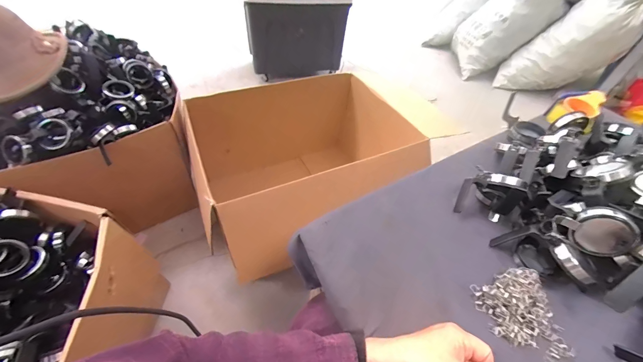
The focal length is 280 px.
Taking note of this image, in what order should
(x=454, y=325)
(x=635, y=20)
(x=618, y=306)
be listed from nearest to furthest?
(x=454, y=325), (x=618, y=306), (x=635, y=20)

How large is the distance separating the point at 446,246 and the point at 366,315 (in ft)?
0.591

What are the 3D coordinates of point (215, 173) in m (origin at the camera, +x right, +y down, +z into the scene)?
(-0.404, -0.029, 1.052)

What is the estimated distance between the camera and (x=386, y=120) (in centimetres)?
105.5

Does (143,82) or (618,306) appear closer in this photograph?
(618,306)

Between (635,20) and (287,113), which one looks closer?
(287,113)

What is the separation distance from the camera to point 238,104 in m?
0.913

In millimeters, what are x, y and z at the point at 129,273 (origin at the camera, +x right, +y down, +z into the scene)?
(-388, 187, 557)

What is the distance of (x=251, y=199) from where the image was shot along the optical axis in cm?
63.2

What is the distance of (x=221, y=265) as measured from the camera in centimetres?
89.2

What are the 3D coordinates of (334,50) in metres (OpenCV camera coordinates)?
(0.078, -0.792, 1.673)

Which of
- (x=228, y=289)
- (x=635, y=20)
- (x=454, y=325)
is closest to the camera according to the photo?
(x=454, y=325)

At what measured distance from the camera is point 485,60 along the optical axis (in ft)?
6.061

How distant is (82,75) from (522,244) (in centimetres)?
105.5

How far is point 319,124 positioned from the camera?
121.2 cm

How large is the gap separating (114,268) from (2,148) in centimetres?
42.5

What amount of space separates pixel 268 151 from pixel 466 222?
2.767ft

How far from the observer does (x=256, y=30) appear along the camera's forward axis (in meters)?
1.436

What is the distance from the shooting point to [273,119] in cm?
106.4

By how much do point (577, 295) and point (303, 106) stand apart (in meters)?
0.962

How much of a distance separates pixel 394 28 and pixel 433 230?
214.9 centimetres

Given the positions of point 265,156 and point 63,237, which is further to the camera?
point 265,156

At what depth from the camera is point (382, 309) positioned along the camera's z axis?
0.383 m
